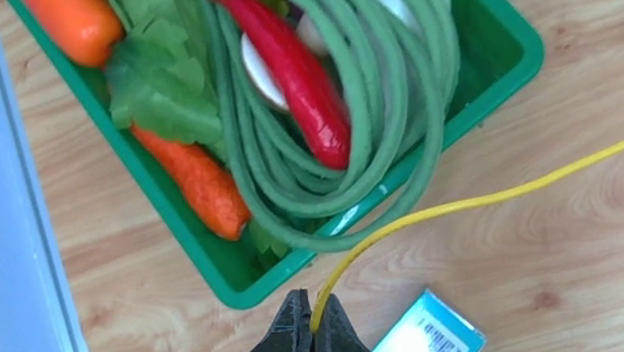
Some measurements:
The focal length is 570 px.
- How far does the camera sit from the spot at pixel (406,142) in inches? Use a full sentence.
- In camera coordinates, the spot at pixel (406,142) has a depth of 12.9 inches.
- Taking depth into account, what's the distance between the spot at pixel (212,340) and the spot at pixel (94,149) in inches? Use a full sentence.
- The segment joining the spot at pixel (212,340) and the spot at pixel (94,149) has a length of 7.2 inches.
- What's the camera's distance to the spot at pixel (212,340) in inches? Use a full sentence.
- Along the camera's viewing axis, the spot at pixel (212,340) is 16.5 inches out.
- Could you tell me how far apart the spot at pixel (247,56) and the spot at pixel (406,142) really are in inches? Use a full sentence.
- As the crow flies, the spot at pixel (247,56) to the spot at pixel (406,142) is 4.5 inches.
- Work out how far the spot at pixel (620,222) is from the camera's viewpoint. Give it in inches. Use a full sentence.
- The camera depth at the spot at pixel (620,222) is 13.9 inches.
